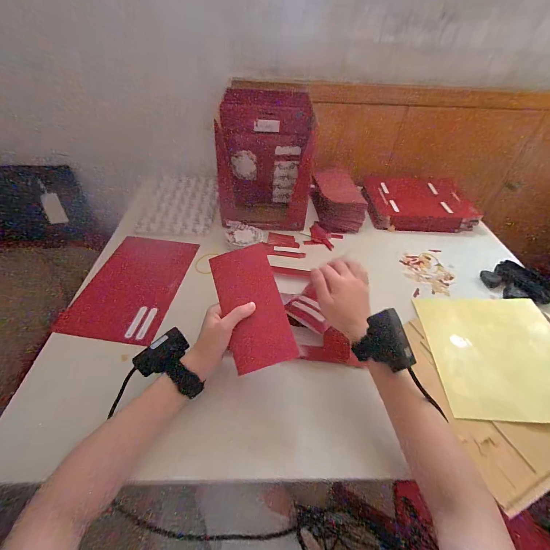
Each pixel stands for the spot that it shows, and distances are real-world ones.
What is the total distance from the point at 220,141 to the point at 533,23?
2.615 feet

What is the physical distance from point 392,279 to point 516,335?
21.8 centimetres

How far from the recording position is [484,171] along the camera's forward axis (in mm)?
1053

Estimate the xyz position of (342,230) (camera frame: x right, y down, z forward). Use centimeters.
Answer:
(16.8, -11.3, 70.4)

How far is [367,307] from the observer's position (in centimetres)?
39.6

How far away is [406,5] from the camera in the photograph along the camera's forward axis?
623 mm

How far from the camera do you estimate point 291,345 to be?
38.5 cm

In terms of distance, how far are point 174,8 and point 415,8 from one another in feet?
1.77

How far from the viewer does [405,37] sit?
673mm

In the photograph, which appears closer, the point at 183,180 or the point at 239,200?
the point at 239,200

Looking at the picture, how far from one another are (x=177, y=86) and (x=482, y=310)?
86.9cm

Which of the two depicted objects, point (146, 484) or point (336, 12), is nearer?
point (146, 484)

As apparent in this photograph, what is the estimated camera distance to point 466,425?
0.38 metres

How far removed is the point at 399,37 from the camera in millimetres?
670

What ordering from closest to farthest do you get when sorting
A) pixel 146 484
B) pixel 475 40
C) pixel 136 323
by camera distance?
pixel 146 484, pixel 136 323, pixel 475 40

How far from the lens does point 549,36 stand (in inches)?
27.06

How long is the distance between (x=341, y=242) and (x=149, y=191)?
53.0 centimetres

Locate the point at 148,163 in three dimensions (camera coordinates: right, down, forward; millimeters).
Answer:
(-360, -316, 795)

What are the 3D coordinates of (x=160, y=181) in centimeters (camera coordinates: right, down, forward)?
(-33.2, -27.0, 81.1)

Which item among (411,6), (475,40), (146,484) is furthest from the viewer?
(475,40)

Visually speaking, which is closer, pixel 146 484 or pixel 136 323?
pixel 146 484

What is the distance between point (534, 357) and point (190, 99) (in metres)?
0.93

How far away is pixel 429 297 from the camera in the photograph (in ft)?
1.83
